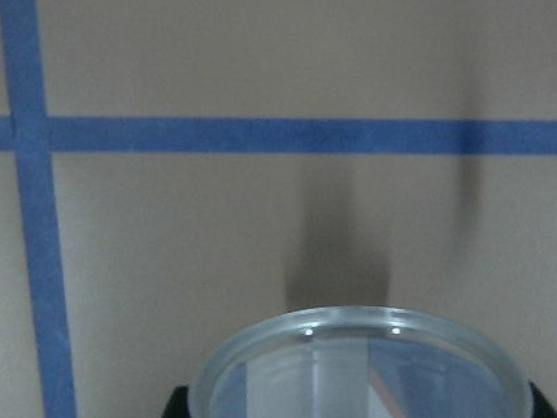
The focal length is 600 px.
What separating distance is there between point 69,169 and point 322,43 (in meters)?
0.08

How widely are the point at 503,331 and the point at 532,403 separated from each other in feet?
0.16

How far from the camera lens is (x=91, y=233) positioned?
0.581ft

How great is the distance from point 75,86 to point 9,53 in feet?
0.06

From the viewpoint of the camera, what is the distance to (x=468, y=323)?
0.594 ft

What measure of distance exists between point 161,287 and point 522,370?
0.369 feet

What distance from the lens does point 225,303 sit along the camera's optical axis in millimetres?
182

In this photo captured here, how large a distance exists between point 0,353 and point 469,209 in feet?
0.48

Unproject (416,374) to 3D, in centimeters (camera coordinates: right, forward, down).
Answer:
(4.0, 17.7, 4.9)

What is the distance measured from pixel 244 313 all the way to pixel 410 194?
0.199ft

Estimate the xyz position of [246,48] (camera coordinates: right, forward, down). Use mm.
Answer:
(-9, 165, -44)

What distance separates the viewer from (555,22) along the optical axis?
16.2 centimetres

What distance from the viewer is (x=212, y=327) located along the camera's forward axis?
18.3 centimetres

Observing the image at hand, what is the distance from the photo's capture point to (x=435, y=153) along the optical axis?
17.0 cm

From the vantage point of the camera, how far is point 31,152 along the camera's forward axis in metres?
0.17

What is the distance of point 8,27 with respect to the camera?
6.47 inches

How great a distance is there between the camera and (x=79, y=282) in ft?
0.59

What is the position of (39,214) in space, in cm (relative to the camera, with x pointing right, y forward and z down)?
(-6.8, 17.6, 0.2)

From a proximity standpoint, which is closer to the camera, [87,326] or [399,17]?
[399,17]
